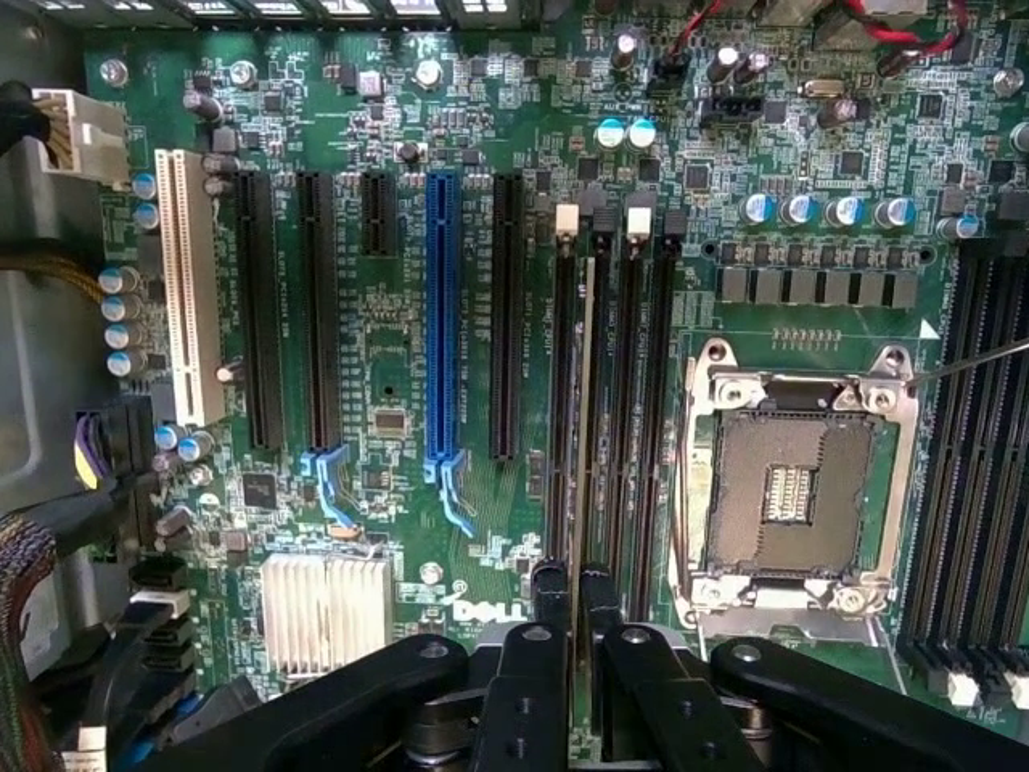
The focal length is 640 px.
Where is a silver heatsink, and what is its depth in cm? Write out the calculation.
Position in the image: (325, 610)
Endpoints: (262, 614), (393, 614)
Size in pixels = 393 - 262 = 131 px
Actual size ≈ 4.5 cm
Depth = focal length · actual size / size in pixels = 640 · 4.5 / 131 = 22.0 cm
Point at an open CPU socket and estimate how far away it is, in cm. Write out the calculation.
Position in the image: (798, 481)
Endpoints: (676, 482), (907, 498)
Size in pixels = √((907 - 676)² + (498 - 482)²) = 232 px
Actual size ≈ 7.8 cm
Depth = focal length · actual size / size in pixels = 640 · 7.8 / 232 = 21.5 cm
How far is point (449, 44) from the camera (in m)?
0.190
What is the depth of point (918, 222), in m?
0.192
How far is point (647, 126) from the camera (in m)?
0.183
